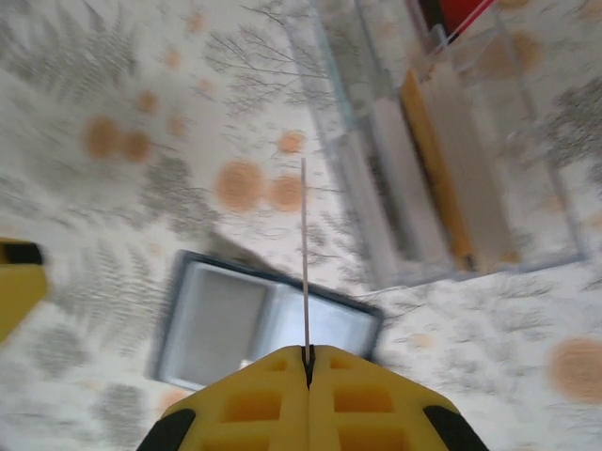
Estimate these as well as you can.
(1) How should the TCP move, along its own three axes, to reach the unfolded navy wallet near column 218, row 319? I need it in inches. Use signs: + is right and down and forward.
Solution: -2.5, 4.3, 5.9
